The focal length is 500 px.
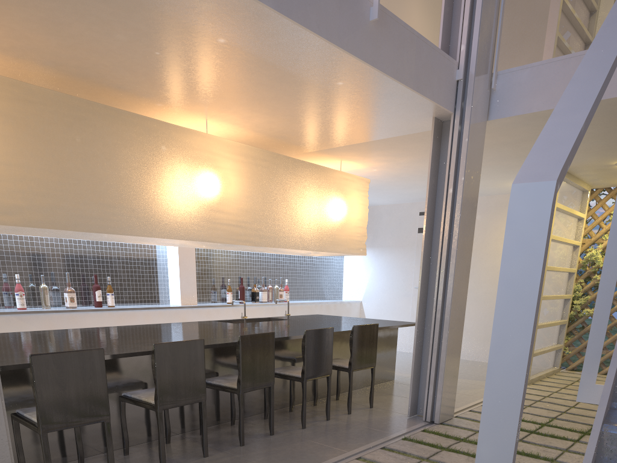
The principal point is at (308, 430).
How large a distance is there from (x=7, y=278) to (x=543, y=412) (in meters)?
2.83

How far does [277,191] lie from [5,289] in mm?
1512

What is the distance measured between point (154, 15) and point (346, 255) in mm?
1942

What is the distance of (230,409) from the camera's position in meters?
2.17

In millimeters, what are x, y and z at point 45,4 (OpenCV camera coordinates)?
(-632, -1025, 1192)

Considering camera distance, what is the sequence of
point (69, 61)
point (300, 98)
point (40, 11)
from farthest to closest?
1. point (300, 98)
2. point (69, 61)
3. point (40, 11)

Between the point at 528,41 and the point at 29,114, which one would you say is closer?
the point at 29,114

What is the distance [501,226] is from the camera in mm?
3678

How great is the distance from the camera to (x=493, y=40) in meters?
1.86

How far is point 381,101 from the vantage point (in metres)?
1.79

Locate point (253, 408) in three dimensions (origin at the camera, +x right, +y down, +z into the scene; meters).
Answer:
(-0.25, -0.10, 2.28)

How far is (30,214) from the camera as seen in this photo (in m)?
1.60

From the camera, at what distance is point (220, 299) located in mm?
3658

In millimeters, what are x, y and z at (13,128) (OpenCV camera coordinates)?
(-903, -925, 1517)

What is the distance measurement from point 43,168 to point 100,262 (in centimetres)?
140

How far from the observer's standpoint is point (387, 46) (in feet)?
5.01

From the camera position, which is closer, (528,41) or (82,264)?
(82,264)

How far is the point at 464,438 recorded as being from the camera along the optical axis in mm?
2011

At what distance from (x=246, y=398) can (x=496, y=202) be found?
268cm

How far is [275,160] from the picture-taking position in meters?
2.31

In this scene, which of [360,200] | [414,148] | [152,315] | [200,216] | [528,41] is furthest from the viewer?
[528,41]

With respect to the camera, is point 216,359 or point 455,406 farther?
point 455,406

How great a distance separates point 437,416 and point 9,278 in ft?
7.54
